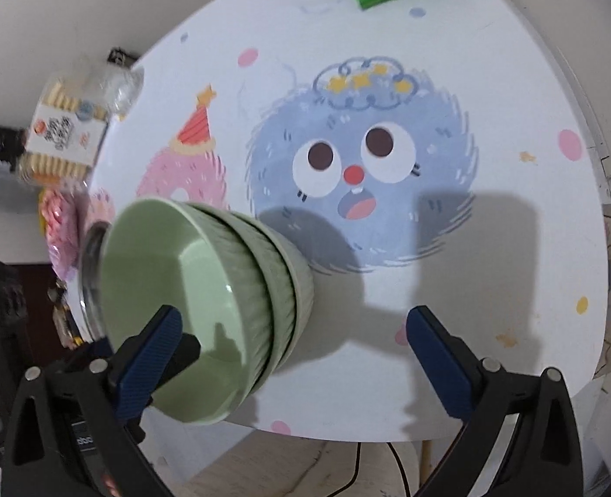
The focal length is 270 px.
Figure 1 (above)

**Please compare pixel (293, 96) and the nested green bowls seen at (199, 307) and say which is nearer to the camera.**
Pretty sure it's the nested green bowls seen at (199, 307).

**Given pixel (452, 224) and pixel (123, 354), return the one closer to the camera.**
Pixel (123, 354).

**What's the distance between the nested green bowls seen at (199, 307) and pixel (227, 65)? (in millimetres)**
Best guess: 244 millimetres.

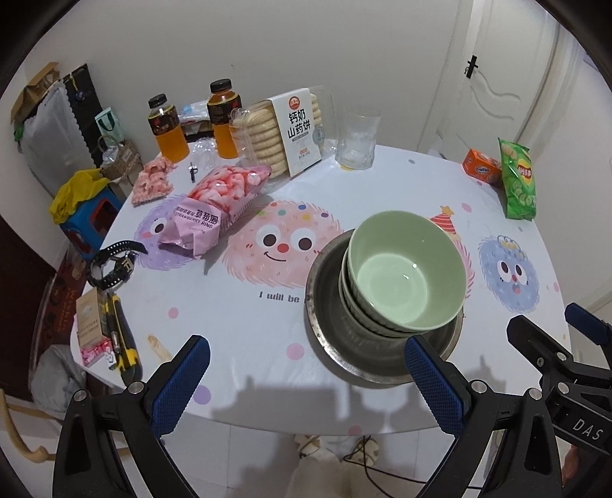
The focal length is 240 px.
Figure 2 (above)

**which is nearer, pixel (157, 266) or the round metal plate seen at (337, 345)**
The round metal plate seen at (337, 345), by the look of it.

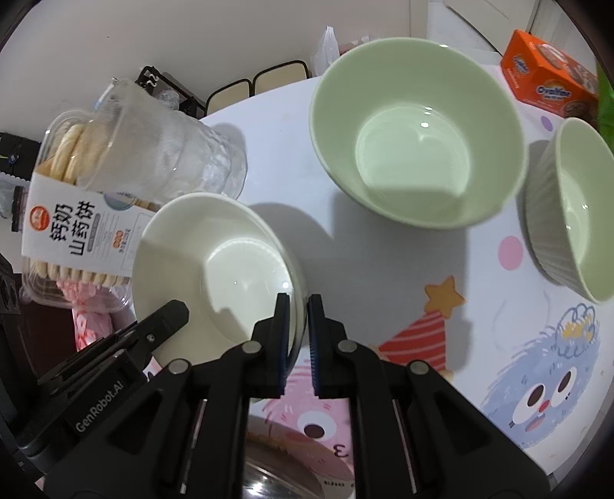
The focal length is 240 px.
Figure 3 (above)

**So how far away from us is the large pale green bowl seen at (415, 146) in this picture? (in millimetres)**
144 millimetres, roughly.

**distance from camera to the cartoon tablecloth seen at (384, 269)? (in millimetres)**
Somewhere near 147 millimetres.

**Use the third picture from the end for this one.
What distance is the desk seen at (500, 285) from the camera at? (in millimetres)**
I'd estimate 146 millimetres.

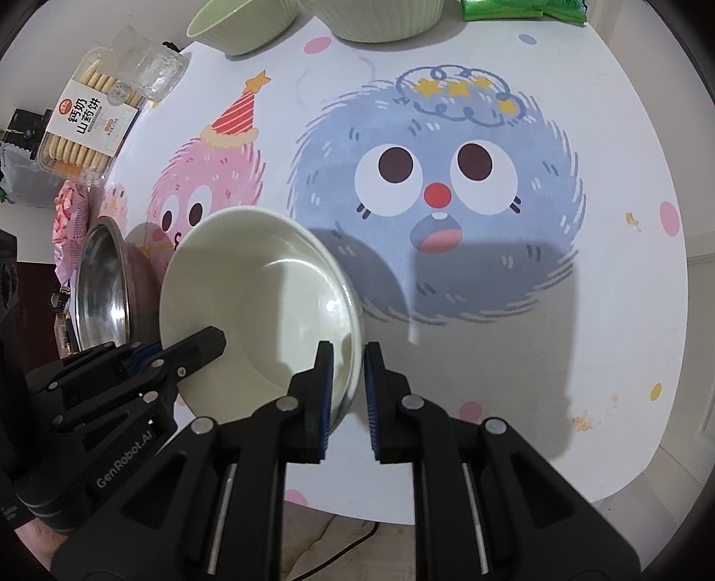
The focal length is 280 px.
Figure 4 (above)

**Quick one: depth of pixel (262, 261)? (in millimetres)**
Looks like 155 millimetres.

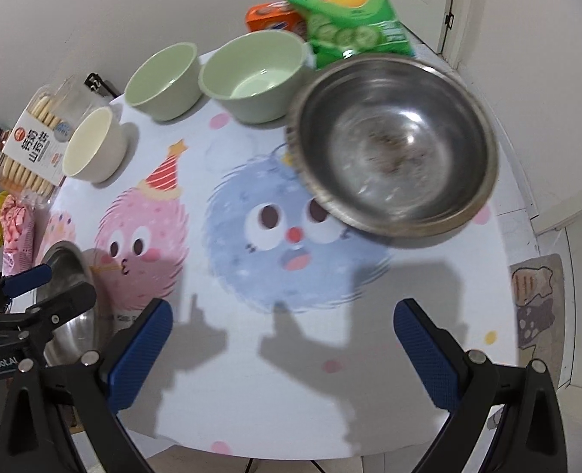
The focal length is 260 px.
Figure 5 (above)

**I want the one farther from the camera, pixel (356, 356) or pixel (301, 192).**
pixel (301, 192)

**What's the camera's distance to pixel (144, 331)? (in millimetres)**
Somewhere near 80 millimetres.

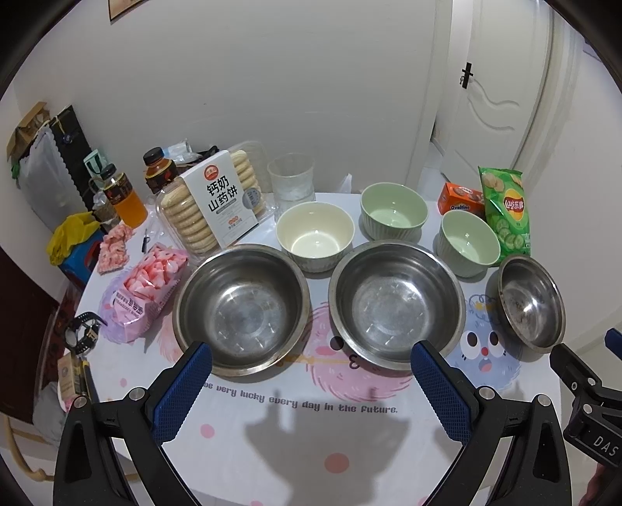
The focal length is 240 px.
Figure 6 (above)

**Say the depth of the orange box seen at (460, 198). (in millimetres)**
386 millimetres from the camera.

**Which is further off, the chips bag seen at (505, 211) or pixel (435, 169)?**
I think pixel (435, 169).

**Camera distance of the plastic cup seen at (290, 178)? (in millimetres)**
The camera is 328 millimetres from the plastic cup seen at (290, 178).

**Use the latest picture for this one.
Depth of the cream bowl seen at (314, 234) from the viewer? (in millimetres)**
That's 411 millimetres.

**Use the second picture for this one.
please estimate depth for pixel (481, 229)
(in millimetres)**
Close to 365 millimetres.

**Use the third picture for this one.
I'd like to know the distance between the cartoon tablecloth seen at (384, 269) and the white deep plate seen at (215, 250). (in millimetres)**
It's about 116 millimetres.

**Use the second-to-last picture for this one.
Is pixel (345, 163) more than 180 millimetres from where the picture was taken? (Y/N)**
Y.

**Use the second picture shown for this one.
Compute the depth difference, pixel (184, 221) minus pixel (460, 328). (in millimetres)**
Roughly 56 millimetres farther from the camera.

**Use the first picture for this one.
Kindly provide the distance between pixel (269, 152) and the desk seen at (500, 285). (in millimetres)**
That's roughly 204 millimetres.

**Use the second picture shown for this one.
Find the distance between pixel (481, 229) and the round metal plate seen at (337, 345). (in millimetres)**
approx 373 millimetres

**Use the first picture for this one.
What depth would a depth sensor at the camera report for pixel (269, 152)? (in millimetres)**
It's about 212 millimetres away.

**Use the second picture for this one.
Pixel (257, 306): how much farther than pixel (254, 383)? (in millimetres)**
Pixel (257, 306) is 46 millimetres farther back.

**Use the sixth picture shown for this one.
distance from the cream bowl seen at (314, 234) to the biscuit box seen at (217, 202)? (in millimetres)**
It comes to 174 millimetres.

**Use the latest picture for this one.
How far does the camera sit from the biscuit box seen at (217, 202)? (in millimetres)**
348 millimetres.

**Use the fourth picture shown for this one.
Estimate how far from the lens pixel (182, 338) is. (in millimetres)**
Depth: 138 millimetres.

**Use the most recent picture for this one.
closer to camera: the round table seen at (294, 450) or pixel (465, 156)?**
The round table seen at (294, 450) is in front.

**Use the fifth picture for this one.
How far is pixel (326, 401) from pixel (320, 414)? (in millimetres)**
approx 15 millimetres

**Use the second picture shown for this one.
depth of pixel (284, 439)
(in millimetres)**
About 749 millimetres from the camera.

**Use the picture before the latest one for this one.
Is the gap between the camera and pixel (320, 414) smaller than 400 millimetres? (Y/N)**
Y.

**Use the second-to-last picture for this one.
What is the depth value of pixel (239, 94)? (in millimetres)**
About 289 millimetres from the camera.

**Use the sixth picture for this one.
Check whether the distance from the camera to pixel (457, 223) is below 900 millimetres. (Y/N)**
Y.

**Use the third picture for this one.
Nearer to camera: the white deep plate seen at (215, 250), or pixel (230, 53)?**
That's the white deep plate seen at (215, 250).

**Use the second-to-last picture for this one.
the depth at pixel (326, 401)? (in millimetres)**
I'd estimate 197 millimetres.

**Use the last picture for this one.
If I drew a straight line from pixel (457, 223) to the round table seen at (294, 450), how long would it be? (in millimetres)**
approx 439 millimetres

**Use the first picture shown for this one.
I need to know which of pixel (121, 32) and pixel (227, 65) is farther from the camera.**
It's pixel (121, 32).

